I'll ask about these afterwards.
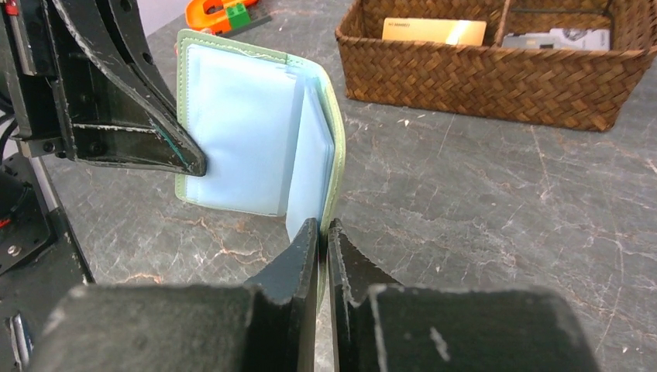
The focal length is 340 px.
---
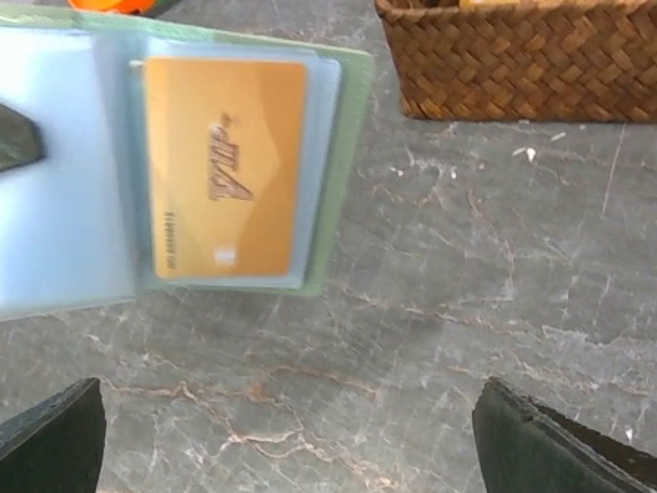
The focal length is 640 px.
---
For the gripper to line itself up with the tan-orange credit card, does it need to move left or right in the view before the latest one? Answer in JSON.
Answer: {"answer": "right"}
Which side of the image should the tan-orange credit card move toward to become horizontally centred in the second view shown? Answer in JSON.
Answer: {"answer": "right"}
